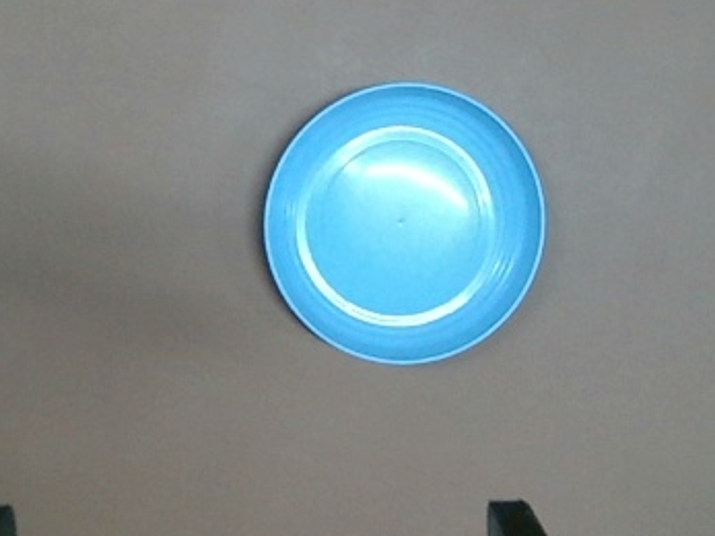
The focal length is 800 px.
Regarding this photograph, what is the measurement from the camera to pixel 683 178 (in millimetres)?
602

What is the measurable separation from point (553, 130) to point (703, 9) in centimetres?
14.2

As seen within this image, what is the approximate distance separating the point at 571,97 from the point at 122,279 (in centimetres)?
35.1

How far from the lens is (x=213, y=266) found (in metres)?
0.570

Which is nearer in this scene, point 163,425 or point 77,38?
point 77,38

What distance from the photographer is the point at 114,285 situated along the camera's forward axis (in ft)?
1.849

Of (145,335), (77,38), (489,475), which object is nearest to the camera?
(77,38)

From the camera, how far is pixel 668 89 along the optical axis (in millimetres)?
592

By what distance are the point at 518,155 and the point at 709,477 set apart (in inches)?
11.65

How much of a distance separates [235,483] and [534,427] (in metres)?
0.227

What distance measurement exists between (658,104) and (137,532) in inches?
19.59

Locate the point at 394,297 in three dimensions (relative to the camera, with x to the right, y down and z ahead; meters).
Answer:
(0.026, 0.021, 0.581)

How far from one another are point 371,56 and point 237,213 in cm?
14.7

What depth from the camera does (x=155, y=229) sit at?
562mm

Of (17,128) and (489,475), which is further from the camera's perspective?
(489,475)

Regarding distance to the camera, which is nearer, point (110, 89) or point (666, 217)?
point (110, 89)

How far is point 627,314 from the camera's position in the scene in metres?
0.612

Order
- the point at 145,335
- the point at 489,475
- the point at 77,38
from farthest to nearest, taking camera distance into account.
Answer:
the point at 489,475, the point at 145,335, the point at 77,38

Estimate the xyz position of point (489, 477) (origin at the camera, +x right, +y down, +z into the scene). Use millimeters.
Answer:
(98, 157, 617)

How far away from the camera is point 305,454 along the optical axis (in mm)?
598

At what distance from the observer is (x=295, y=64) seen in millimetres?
557

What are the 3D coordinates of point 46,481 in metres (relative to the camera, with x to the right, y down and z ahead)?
(-0.228, 0.156, 0.578)

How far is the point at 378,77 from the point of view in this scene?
565 mm
